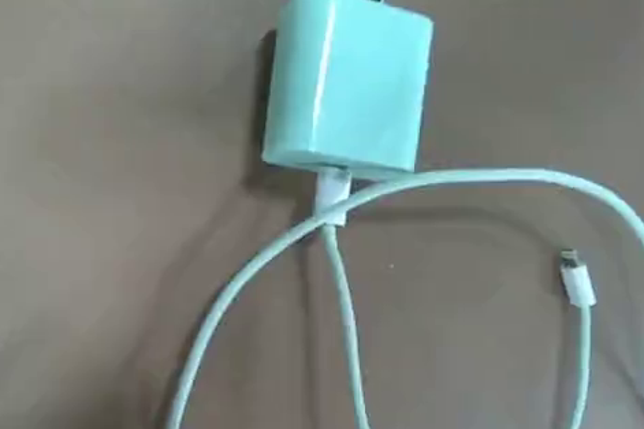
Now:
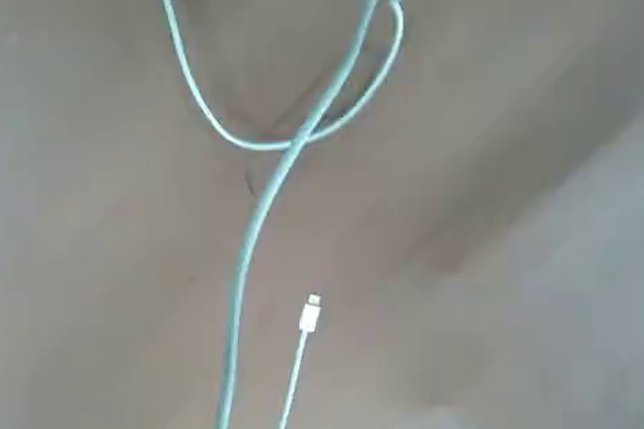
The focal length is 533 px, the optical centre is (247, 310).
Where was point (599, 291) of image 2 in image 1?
out of view
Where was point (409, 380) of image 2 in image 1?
out of view
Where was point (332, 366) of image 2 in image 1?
out of view
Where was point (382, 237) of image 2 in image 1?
out of view
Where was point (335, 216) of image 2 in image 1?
out of view
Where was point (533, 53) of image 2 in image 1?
out of view
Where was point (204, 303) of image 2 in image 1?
out of view
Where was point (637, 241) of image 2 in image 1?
out of view
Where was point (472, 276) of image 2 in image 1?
out of view
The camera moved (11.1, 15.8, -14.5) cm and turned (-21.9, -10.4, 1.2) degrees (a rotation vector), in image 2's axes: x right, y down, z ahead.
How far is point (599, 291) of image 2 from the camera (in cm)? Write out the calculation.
Same point in image 1: out of view, so can't triangulate
Depth ≈ 46.3 cm
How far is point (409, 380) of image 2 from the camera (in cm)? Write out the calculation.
Same point in image 1: out of view, so can't triangulate
Depth ≈ 49.0 cm
